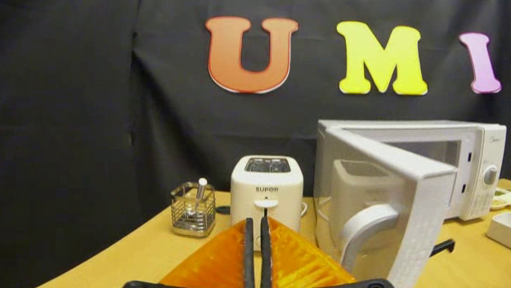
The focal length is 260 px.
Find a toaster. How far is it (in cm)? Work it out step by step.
Position in the image: (267, 191)
Opposite edges: (230, 202), (302, 202)
Size in the image = 302 - 230 = 72 px
Real size: about 10.8 cm
Depth = focal length * real size / size in the image = 260 * 10.8 / 72 = 39.0 cm
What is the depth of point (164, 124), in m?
0.763
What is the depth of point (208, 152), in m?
0.762
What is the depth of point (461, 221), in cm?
38.8
